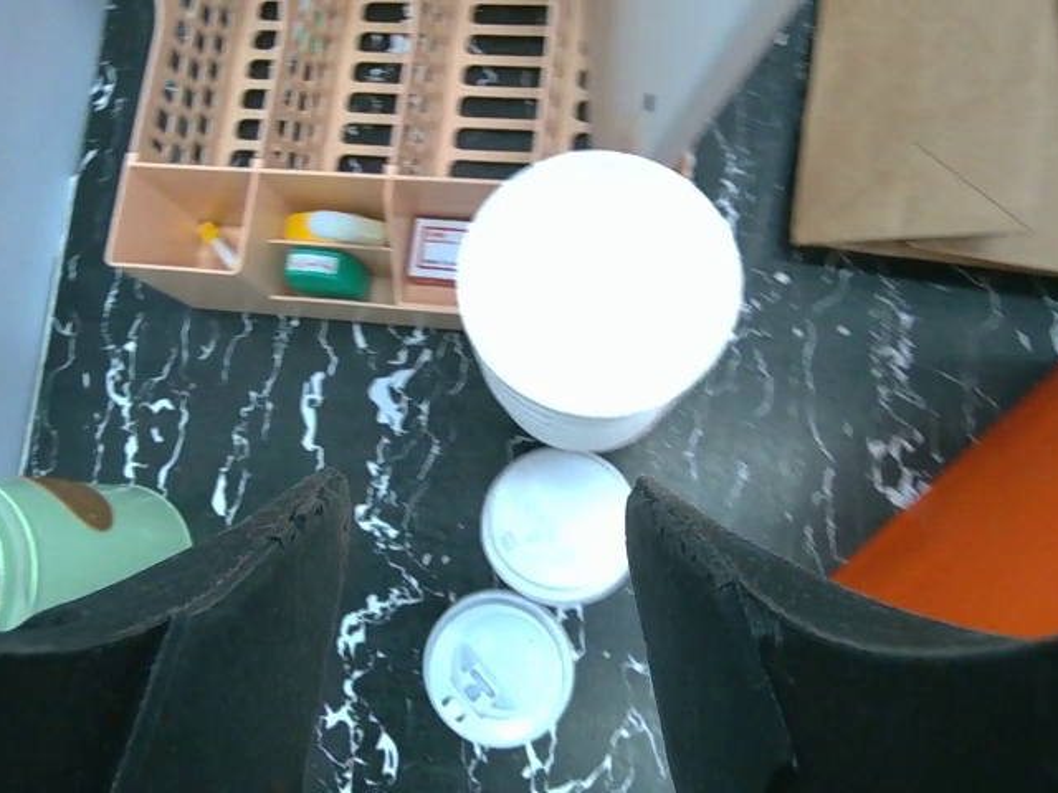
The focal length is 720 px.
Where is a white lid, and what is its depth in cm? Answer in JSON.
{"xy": [496, 660], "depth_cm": 41.8}
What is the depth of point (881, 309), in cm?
43.4
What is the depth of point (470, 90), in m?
0.489
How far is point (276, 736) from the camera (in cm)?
10.5
